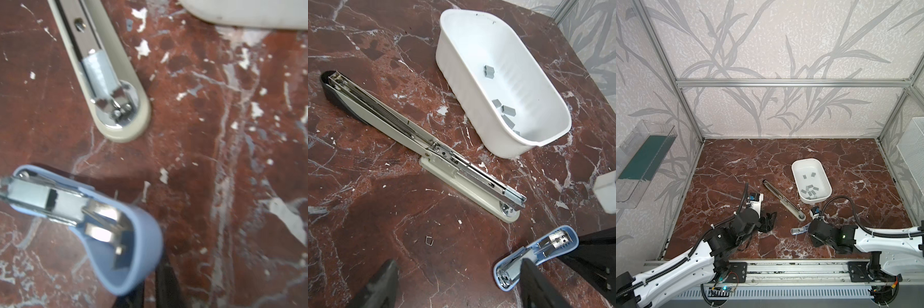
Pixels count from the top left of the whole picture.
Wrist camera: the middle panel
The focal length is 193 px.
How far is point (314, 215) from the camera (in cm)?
18.2
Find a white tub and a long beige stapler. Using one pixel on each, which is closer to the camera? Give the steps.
White tub: at (467, 87), depth ~ 28.0 cm
Long beige stapler: at (416, 143), depth ~ 22.6 cm
Comparison: 22.6 < 28.0
Closer to the camera: long beige stapler
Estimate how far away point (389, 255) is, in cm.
19.3
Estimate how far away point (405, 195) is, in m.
0.224
